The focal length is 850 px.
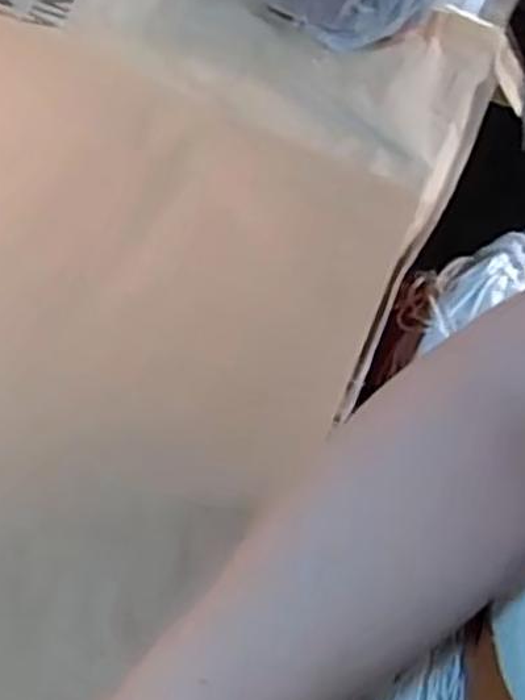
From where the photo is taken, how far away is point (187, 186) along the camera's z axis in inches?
20.27

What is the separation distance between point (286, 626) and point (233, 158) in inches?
11.34

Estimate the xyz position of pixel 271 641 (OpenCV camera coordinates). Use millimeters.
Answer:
(3, 103, 315)

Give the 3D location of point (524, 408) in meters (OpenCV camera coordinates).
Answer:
(0.089, 0.019, 0.300)

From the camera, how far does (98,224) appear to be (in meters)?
0.521

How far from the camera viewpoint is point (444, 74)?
0.565m

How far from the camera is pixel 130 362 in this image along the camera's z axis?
1.797 feet

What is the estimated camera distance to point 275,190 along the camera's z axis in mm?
517

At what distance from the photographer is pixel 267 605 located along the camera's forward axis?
318 mm

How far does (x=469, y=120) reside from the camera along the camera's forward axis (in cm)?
54.5

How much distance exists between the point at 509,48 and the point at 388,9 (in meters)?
0.103

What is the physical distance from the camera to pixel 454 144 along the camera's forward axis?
1.769ft

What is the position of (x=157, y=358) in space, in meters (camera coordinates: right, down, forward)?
(-0.069, 0.004, 0.550)

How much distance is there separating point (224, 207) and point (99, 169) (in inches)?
3.16

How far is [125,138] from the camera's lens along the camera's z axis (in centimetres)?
50.2
